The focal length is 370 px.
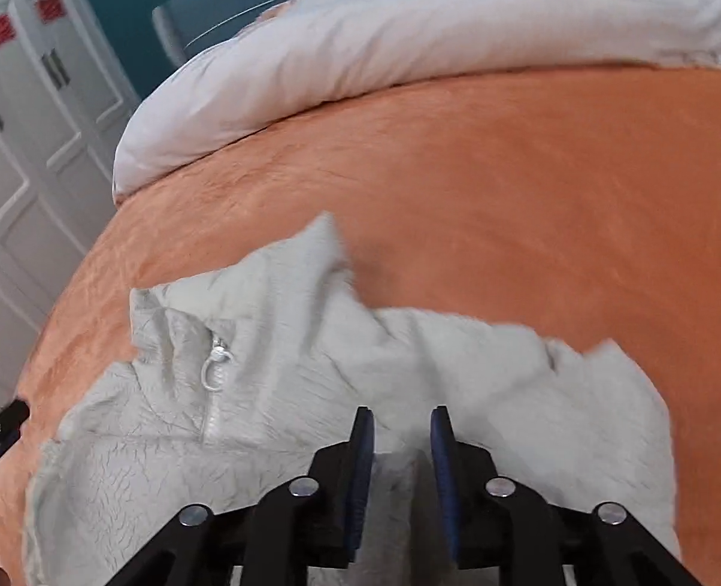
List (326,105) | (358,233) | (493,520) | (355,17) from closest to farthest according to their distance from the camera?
(493,520)
(358,233)
(355,17)
(326,105)

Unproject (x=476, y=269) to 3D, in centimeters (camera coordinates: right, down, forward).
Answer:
(8.2, -1.7, 25.1)

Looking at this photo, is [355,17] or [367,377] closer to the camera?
[367,377]

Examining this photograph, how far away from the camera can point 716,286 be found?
0.531ft

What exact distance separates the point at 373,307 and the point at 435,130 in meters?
0.280

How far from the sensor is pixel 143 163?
2.538 feet

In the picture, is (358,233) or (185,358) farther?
(358,233)

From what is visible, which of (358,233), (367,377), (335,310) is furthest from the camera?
(358,233)

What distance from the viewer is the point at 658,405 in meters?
0.114

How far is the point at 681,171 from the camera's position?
24.0 centimetres

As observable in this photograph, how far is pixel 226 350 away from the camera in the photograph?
0.232 metres

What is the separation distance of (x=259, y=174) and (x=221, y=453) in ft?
1.484

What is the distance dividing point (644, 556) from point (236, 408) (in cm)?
20.5

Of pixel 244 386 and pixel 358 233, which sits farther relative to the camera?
pixel 358 233

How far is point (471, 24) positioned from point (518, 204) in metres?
0.426

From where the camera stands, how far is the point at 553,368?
15.8cm

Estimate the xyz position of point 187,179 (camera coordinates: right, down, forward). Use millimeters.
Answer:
(-377, -247, 705)

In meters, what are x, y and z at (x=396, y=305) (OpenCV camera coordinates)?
(0.025, 0.009, 0.256)

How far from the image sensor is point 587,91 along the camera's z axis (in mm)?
395

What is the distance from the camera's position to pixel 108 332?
0.412m

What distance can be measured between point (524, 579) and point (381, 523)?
90 mm

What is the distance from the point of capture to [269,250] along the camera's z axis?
0.867ft

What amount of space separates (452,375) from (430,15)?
0.609 metres
